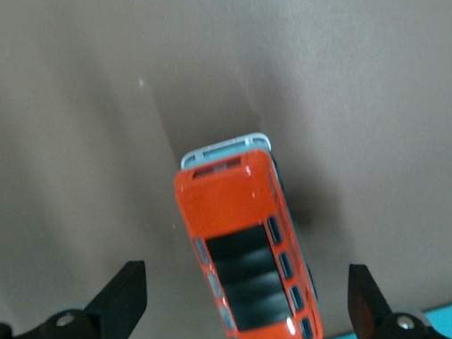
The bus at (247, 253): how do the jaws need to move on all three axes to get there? 1 mm left, then 13 mm up, then 8 mm back
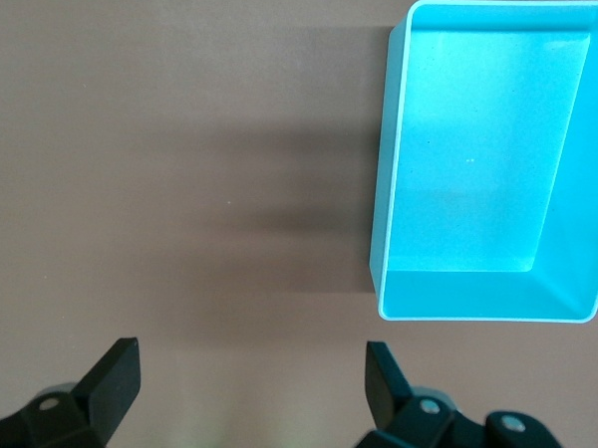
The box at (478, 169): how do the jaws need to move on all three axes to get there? 258 mm right, then 74 mm up, then 319 mm forward
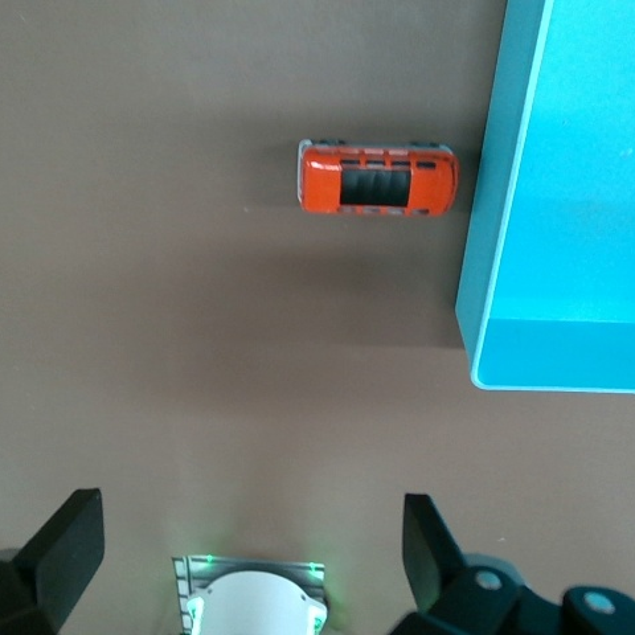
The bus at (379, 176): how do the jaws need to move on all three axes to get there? 76 mm right, then 138 mm up, then 220 mm forward
